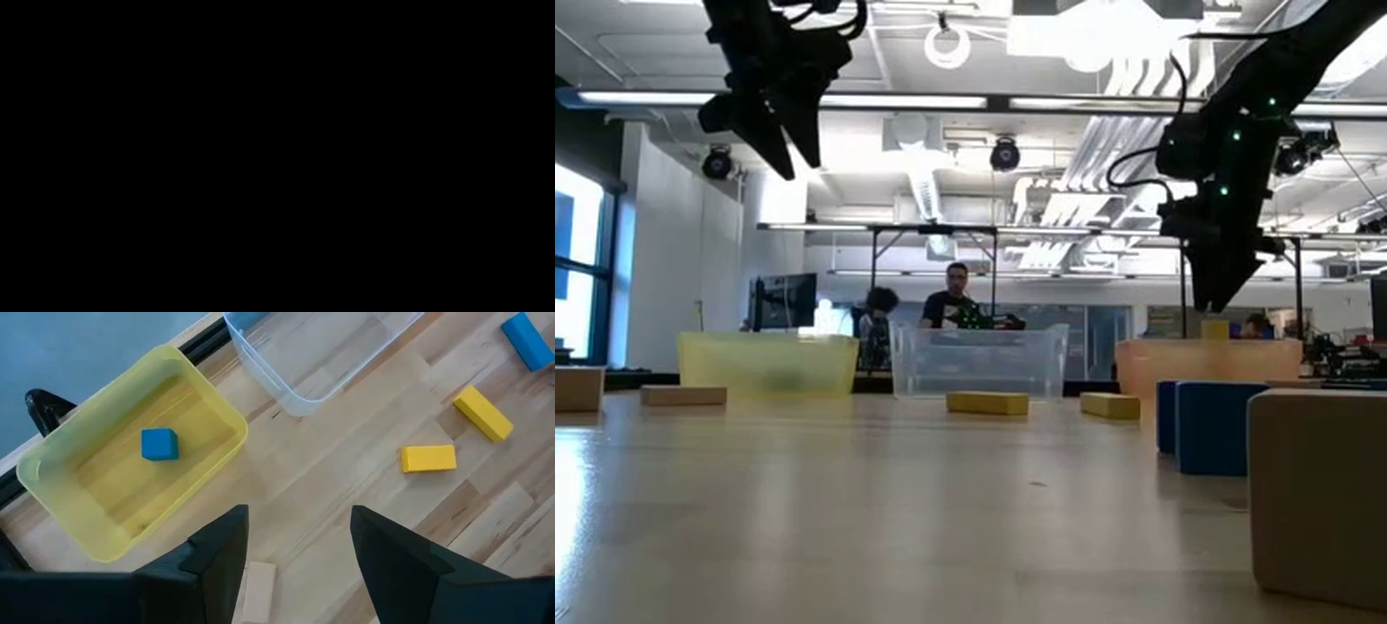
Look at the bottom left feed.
Determine whether the yellow bin at (52, 463) or the blue cube at (160, 445) is closer to the gripper's fingertip.
(A) the yellow bin
(B) the blue cube
(B)
